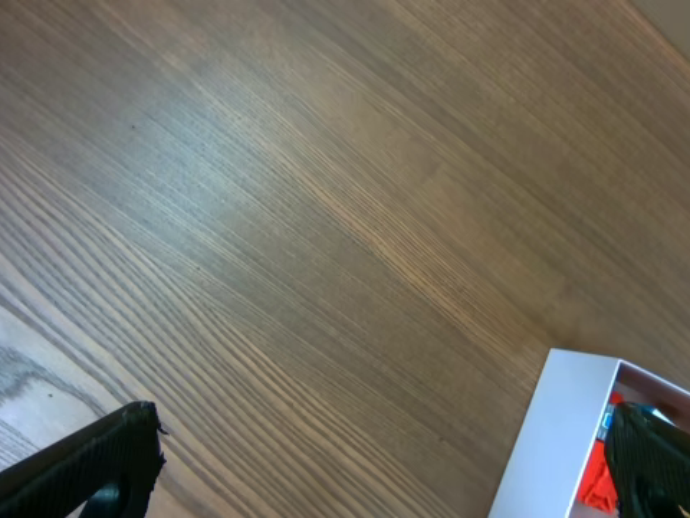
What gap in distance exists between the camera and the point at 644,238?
0.43 metres

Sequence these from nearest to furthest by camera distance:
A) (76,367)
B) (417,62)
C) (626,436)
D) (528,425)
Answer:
(626,436) → (76,367) → (528,425) → (417,62)

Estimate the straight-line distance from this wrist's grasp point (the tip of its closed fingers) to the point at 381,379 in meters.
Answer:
0.30

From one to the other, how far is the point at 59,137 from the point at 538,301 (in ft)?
1.38

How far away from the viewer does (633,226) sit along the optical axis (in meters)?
0.43

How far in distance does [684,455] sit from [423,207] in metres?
0.35

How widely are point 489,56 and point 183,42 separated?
274 millimetres

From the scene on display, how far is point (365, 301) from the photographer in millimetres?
395

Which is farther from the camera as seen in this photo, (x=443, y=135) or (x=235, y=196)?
(x=443, y=135)

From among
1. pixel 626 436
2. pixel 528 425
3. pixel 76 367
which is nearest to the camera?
pixel 626 436

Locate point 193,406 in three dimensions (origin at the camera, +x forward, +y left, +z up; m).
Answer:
(0.370, 0.116, -0.114)

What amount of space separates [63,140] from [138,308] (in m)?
0.14

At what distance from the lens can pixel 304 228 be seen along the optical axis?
0.40 metres

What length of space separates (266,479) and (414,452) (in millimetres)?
121

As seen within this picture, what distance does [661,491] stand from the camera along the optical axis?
0.07m

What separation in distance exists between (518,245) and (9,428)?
427mm

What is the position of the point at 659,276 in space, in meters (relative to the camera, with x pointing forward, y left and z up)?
(0.432, -0.309, -0.018)

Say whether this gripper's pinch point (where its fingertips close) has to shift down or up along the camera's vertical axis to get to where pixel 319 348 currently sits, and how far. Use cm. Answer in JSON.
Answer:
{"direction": "down", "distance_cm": 4.0}

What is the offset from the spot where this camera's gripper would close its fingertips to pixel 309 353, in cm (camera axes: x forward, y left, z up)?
(29.0, 3.5, -4.3)

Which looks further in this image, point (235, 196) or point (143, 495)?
point (235, 196)

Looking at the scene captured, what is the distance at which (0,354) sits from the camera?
0.36m

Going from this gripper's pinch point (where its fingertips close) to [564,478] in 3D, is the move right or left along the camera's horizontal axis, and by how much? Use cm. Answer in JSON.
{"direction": "right", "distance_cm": 15.5}

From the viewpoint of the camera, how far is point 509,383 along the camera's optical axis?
1.319ft

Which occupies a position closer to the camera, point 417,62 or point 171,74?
point 171,74

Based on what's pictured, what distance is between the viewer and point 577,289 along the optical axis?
420mm

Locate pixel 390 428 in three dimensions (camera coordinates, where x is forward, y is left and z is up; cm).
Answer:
(38.6, -3.8, -14.1)

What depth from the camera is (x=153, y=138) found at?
0.39m
